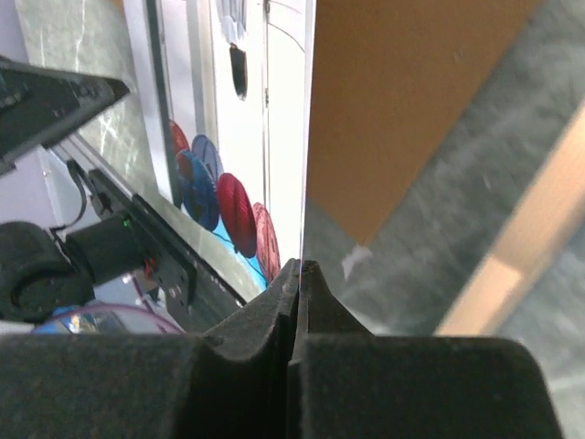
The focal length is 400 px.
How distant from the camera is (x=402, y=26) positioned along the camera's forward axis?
15.8 centimetres

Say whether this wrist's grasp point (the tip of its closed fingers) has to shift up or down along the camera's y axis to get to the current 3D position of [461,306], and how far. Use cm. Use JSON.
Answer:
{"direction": "down", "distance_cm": 2.1}

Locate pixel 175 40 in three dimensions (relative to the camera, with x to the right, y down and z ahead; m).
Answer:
(-0.078, -0.119, 0.269)

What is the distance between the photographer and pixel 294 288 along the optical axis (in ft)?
0.36

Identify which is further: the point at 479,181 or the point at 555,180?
the point at 479,181

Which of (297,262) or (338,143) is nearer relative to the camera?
(297,262)

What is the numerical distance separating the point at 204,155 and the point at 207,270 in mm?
129

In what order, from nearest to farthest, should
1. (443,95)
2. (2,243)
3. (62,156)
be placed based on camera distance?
(443,95) → (2,243) → (62,156)

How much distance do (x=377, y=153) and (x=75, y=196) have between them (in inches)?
20.71

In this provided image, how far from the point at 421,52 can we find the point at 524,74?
0.04 meters

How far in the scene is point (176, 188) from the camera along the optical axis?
0.35 metres

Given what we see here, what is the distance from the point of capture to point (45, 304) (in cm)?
36.5

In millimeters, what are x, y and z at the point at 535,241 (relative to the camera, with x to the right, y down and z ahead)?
(89, 8, 140)

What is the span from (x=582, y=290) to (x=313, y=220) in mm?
144

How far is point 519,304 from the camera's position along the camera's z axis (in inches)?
6.65

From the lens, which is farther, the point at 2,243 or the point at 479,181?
the point at 2,243

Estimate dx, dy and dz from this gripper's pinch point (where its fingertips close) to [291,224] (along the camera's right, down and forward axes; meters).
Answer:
(-0.004, -0.015, 0.080)

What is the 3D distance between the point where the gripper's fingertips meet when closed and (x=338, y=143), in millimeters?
81

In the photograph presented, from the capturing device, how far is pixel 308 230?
253 mm

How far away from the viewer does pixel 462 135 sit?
161 millimetres

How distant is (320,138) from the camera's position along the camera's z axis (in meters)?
0.21

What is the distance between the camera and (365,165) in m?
0.20

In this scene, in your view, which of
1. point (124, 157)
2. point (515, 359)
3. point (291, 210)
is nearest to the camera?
point (515, 359)

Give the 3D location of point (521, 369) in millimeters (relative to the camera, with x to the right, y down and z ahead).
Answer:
(18, 12, 31)

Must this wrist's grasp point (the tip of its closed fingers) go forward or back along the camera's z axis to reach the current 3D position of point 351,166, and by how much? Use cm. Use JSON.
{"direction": "forward", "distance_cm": 5.4}

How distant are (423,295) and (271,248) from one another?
0.331 feet

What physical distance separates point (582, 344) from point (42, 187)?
0.74 metres
